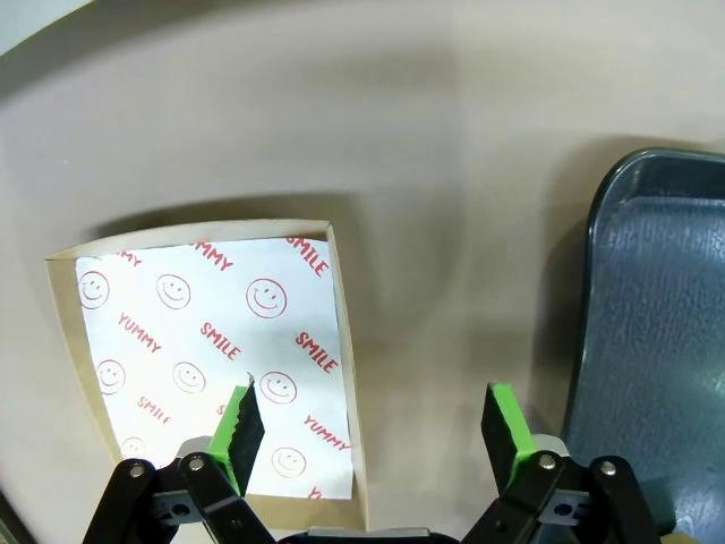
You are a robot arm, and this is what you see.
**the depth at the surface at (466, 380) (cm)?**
17.2

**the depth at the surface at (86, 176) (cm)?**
15.5

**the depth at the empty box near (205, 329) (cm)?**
16.8

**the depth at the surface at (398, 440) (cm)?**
18.3

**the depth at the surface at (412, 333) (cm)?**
16.7

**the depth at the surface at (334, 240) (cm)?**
14.7

